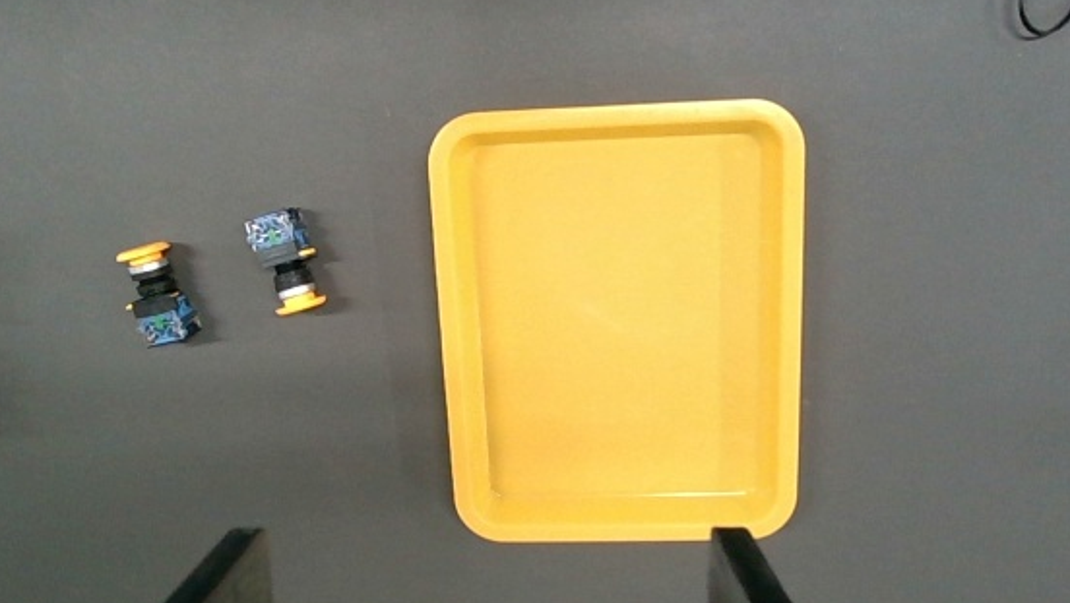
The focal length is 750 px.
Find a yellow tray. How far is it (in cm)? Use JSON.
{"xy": [619, 326], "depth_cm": 58.1}
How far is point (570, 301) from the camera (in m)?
0.580
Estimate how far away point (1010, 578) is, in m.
0.596
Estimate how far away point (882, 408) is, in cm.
57.8
